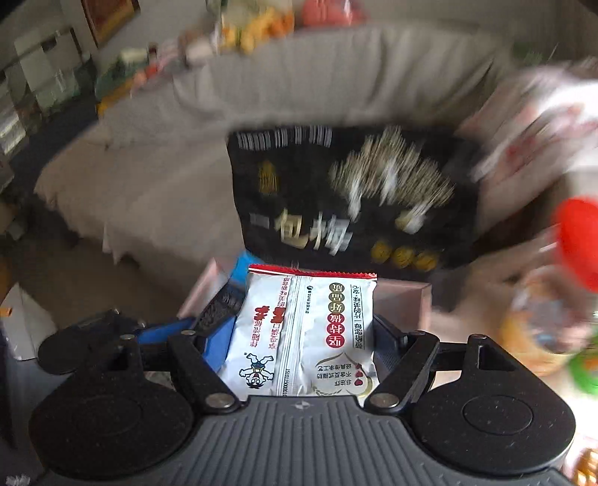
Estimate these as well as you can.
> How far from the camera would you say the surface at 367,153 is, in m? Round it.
0.20 metres
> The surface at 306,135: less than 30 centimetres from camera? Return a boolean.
true
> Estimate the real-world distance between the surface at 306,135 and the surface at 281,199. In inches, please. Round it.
3 inches
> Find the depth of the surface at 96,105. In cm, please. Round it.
136 centimetres
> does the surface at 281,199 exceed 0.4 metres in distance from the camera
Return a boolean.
false
